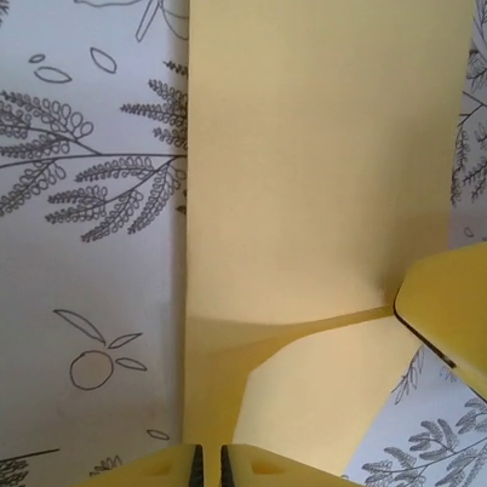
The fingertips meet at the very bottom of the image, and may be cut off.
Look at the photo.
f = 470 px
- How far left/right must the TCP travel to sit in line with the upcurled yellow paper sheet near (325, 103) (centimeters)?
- 3 cm to the right, approximately.
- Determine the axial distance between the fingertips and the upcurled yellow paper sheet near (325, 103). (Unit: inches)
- About 2 in.
